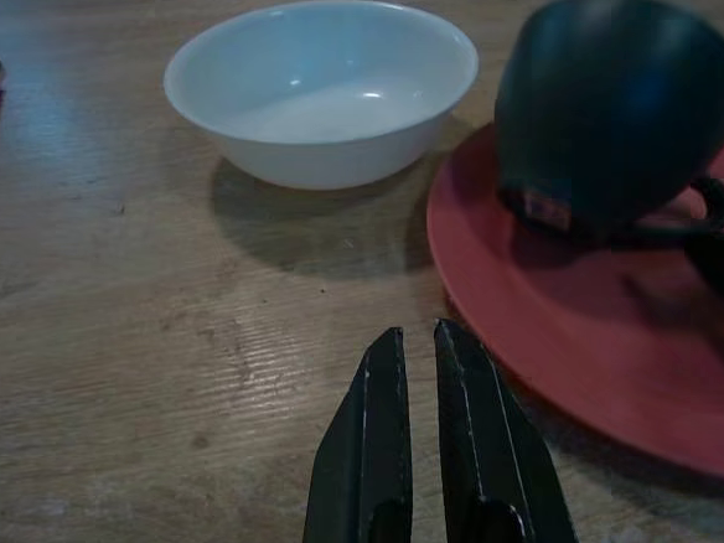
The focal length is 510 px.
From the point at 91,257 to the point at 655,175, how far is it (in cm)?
23.2

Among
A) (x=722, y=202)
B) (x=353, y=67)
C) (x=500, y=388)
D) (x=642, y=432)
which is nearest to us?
(x=500, y=388)

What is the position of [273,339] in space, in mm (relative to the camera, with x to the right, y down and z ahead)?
(-33, 26, 192)

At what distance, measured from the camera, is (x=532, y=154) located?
0.604ft

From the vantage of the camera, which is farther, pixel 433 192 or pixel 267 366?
pixel 433 192

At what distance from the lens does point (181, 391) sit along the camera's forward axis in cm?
17.9

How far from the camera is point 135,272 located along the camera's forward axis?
0.728ft

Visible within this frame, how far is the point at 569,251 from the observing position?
8.30 inches

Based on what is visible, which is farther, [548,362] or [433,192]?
[433,192]

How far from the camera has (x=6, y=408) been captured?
179 millimetres

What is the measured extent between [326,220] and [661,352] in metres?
0.147

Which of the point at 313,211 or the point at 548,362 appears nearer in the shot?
the point at 548,362

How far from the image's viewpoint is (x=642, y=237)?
20.7 centimetres

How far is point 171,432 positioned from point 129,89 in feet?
0.857

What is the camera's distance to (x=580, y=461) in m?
0.153

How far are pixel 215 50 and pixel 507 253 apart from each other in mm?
188

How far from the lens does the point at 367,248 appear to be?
0.224 m

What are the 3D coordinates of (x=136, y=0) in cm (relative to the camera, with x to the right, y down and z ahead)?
(-19.9, -24.0, 46.1)

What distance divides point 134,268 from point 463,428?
7.49 inches

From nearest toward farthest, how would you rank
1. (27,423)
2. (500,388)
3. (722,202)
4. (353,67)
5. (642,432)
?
(500,388)
(642,432)
(27,423)
(722,202)
(353,67)

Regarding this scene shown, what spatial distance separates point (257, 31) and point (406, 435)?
277mm

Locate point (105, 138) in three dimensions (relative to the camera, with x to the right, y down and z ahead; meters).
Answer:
(-0.149, -0.077, 0.301)

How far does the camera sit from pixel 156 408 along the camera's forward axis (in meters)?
0.174
